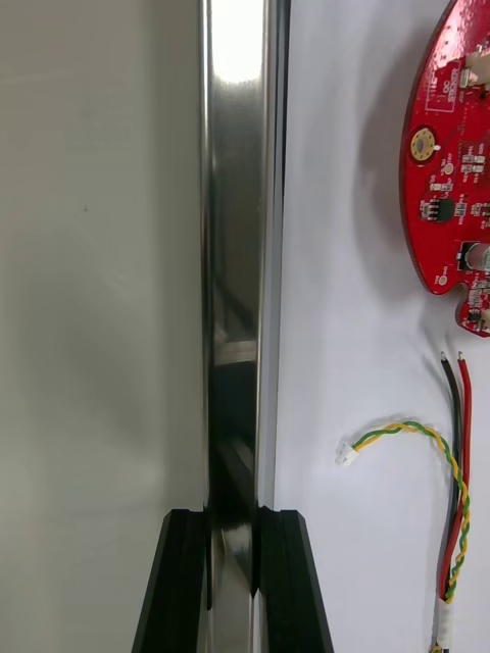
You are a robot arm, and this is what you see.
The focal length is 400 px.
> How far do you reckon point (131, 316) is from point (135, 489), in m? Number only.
0.055
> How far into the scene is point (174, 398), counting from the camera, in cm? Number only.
11.8
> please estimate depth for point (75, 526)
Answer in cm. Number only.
12.6
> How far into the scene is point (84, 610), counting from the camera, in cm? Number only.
13.5
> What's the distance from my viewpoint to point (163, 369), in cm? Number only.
11.5
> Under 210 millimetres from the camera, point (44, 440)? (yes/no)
yes
